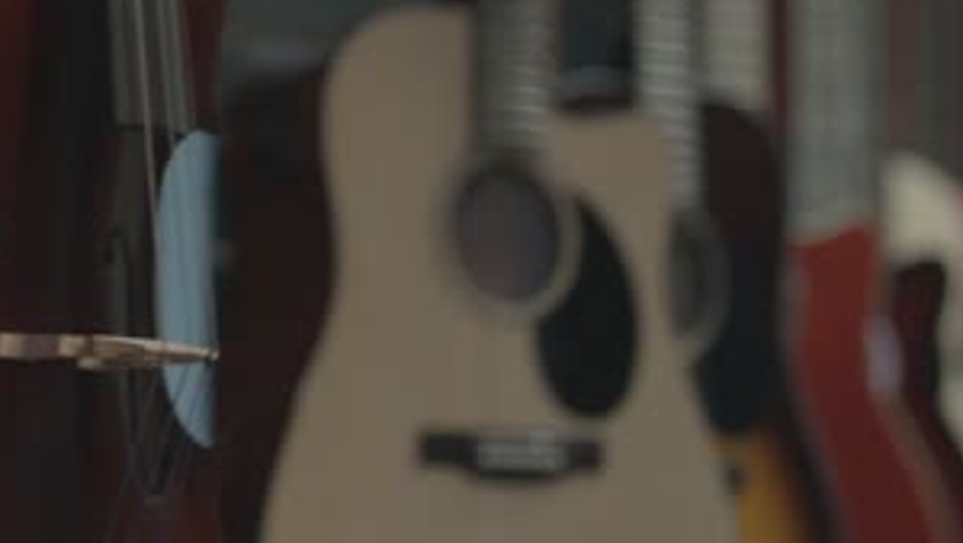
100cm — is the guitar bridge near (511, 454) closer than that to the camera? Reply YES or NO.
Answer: NO.
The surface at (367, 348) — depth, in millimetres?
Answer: Close to 2277mm.
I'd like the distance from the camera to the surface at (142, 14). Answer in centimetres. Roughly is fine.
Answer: It's roughly 190cm from the lens.
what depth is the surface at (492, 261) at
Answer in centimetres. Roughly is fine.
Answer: Around 240cm.
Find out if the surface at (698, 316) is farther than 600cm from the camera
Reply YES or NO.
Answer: NO.
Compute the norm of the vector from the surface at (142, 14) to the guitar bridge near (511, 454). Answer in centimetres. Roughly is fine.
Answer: Approximately 56cm.
